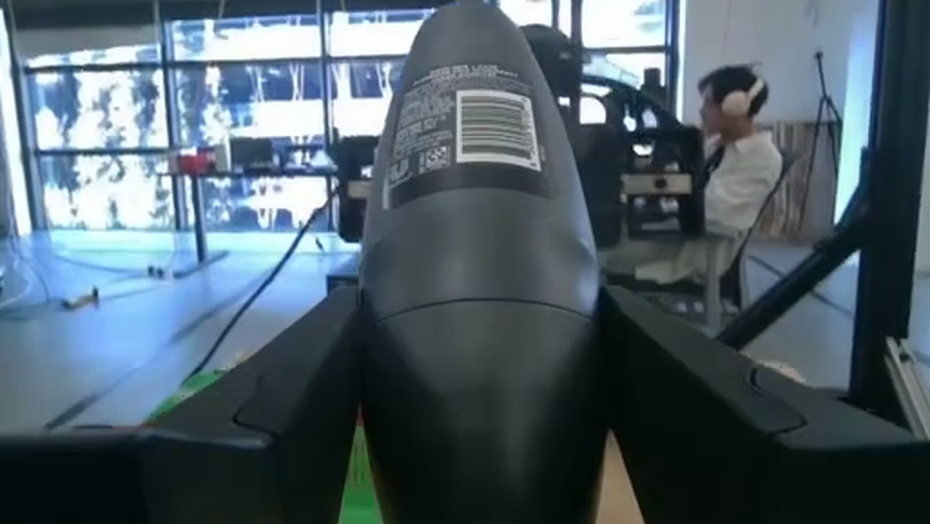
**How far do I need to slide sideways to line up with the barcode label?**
It's 0.001 m to the right.

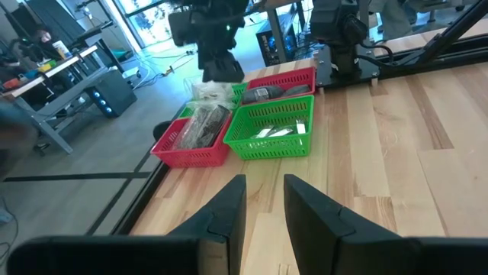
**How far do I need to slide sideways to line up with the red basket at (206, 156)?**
It's 0.084 m to the left.

